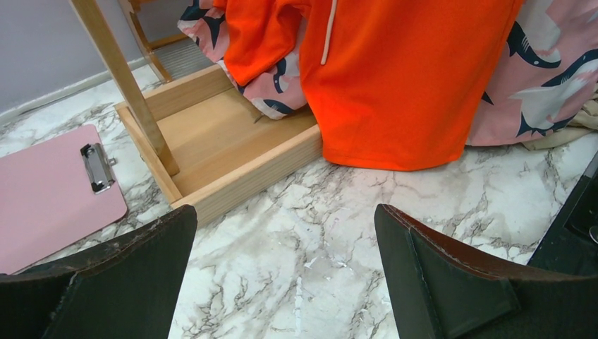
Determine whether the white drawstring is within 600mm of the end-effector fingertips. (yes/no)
yes
